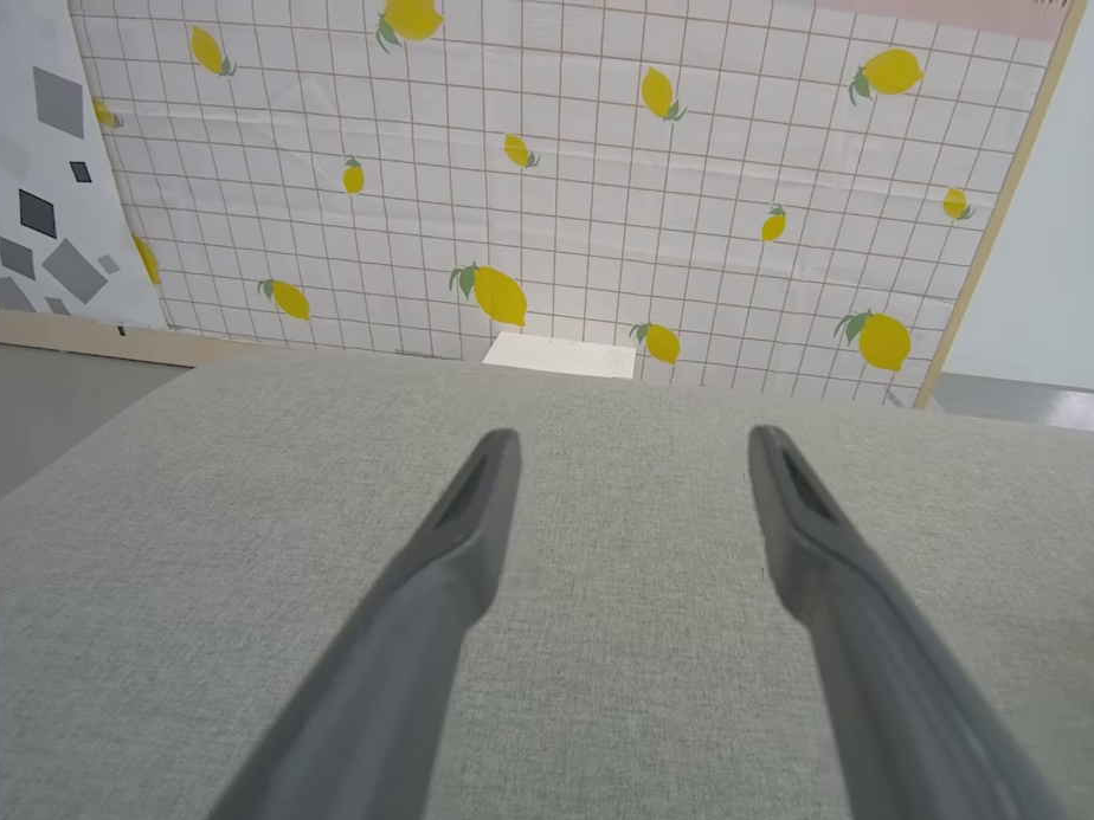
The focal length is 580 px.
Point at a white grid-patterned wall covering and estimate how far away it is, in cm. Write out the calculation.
Pixel: (619, 226)
Opposite edges: (108, 130), (988, 219)
Size in pixels = √((988 − 108)² + (219 − 130)²) = 884 px
Real size ≈ 119.4 cm
Distance from the camera = focal length × real size ÷ size in pixels = 580 × 119.4 ÷ 884 = 78.3 cm
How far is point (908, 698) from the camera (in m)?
0.061
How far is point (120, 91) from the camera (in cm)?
75.0
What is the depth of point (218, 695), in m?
0.189
